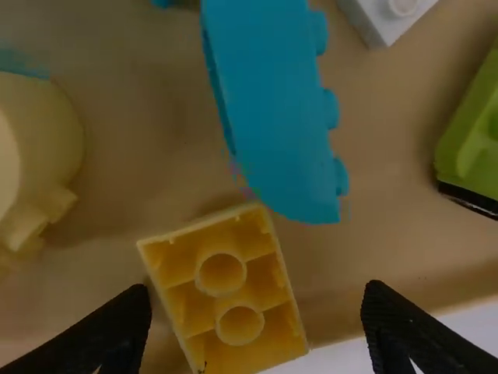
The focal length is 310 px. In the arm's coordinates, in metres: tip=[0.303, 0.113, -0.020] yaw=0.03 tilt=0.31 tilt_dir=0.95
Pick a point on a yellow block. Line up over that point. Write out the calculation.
Yellow block: pixel (222, 284)
Spot straight below the gripper: (257, 300)
Gap right in the image ≈ -0.012 m
Gap up in the image ≈ 0.012 m
Image right, in the arm's axes = (cos(yaw), sin(yaw)) = (cos(0.03), sin(0.03)) = (1.000, 0.030)
Image up, in the arm's axes = (-sin(yaw), cos(yaw)) = (-0.030, 1.000)
Move = gap right · image right + gap up · image up = -0.012 · (1.000, 0.030) + 0.012 · (-0.030, 1.000) = (-0.012, 0.012) m
Goal = tip + move = (0.303, 0.113) + (-0.012, 0.012) = (0.291, 0.125) m
Length of the move = √((-0.012)² + 0.012²) = 0.017 m
Already lined up (within 0.02 m)? 0.017 < 0.02, so yes
